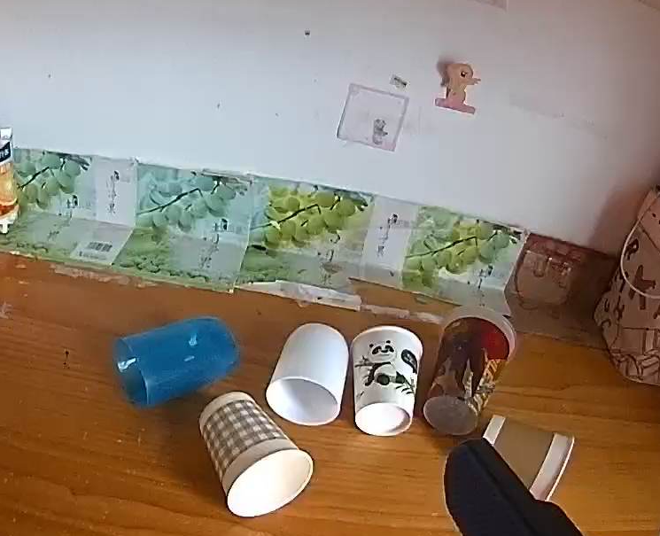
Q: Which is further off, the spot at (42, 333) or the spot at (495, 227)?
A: the spot at (495, 227)
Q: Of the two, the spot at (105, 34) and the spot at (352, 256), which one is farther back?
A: the spot at (352, 256)
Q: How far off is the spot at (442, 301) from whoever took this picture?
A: 696 millimeters
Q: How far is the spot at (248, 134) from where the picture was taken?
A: 630 millimeters
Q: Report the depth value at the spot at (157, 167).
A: 651 millimeters
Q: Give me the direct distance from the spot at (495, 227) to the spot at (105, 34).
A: 537 millimeters
